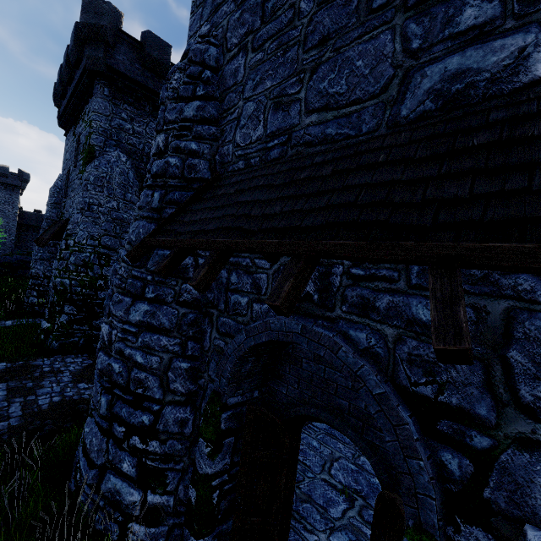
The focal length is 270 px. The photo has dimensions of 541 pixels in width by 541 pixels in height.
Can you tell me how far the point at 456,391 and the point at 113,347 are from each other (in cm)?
558

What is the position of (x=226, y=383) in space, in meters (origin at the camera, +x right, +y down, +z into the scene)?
(-0.72, 1.83, 4.38)

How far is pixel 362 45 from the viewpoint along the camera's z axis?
321 centimetres

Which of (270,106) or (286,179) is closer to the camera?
(286,179)

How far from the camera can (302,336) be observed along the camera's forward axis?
3355mm

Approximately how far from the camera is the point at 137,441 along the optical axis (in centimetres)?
482

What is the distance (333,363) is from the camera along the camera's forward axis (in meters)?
3.02

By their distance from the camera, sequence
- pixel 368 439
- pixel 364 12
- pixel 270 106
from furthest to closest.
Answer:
pixel 270 106 > pixel 368 439 > pixel 364 12

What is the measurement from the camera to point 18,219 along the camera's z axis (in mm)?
51125

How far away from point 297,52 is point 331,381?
4.96m

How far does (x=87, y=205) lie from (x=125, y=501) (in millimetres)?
13357

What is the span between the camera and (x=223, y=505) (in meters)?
4.61

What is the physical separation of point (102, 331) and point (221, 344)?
279 cm

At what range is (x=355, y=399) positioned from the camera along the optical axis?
155 inches

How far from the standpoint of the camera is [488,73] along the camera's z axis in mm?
2320

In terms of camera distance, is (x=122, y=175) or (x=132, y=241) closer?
(x=132, y=241)

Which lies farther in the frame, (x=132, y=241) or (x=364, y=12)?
(x=132, y=241)

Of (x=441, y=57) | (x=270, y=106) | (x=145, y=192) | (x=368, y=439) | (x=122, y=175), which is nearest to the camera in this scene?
(x=441, y=57)

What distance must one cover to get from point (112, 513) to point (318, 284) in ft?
18.1

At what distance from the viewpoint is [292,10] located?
412 centimetres

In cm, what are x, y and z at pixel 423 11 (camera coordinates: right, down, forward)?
(155, -263, 275)

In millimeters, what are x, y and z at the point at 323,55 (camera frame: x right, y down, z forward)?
(706, -2874, 3613)

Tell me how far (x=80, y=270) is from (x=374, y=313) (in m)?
14.6
